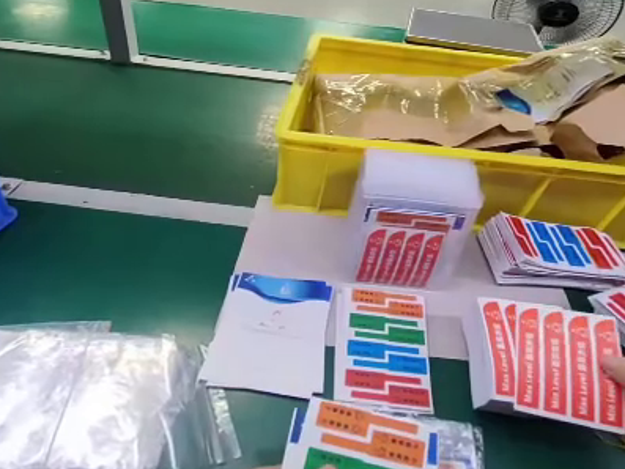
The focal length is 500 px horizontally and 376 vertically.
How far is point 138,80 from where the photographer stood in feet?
2.786

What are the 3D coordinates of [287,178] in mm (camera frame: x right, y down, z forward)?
(-29, -86, 588)

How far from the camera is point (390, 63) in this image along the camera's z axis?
69.7 centimetres

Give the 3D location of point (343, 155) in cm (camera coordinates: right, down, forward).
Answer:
(3.5, -11.6, 55.1)

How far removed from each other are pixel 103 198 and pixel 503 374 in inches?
18.75

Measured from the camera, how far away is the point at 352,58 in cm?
69.7

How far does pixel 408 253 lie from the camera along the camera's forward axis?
1.733ft

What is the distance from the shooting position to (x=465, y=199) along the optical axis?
48.2cm

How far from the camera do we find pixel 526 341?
1.514ft

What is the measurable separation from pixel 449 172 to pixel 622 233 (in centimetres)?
31.1

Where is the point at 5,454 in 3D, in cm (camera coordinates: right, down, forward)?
(-21.9, 19.8, 44.0)

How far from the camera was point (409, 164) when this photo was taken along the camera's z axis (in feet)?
1.626

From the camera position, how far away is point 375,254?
53.0 centimetres

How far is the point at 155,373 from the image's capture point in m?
0.479
